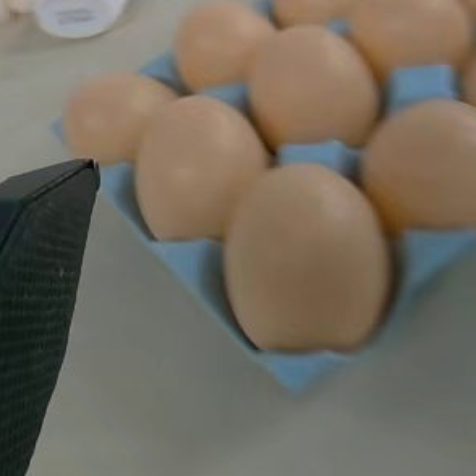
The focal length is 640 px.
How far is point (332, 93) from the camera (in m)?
0.188
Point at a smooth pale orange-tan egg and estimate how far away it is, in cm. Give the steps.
Pixel: (306, 248)
Endpoints: (307, 164), (307, 350)
Size in the image = 350 - 164 = 186 px
Actual size ≈ 4.5 cm
Depth = focal length × actual size / size in the image = 640 × 4.5 / 186 = 15.5 cm
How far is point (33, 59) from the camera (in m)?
0.347
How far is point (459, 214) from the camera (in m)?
0.157
